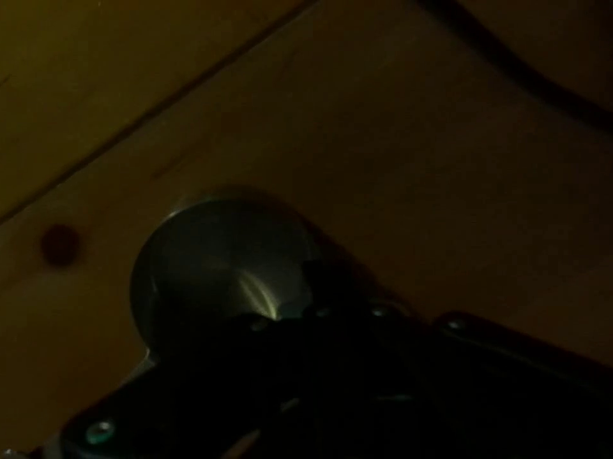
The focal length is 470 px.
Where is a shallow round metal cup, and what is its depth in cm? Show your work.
Position in the image: (225, 252)
Edges: (130, 295), (313, 240)
Size in the image = √((313 − 130)² + (295 − 240)²) = 191 px
True size ≈ 7.0 cm
Distance from the camera = focal length × true size / size in the image = 470 × 7.0 / 191 = 17.2 cm
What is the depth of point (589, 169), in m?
0.19
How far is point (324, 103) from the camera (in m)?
0.18
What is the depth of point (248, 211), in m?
0.17
